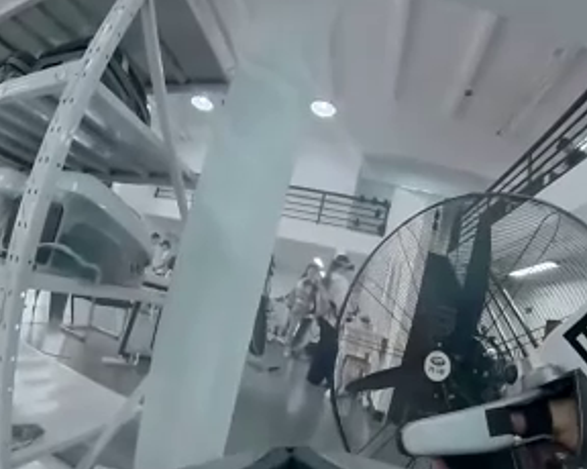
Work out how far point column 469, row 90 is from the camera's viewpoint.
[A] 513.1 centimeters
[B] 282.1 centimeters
[A]
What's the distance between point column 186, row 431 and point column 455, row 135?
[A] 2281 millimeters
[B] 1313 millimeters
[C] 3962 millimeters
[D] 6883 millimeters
[D]
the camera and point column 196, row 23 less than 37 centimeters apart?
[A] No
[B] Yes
[A]
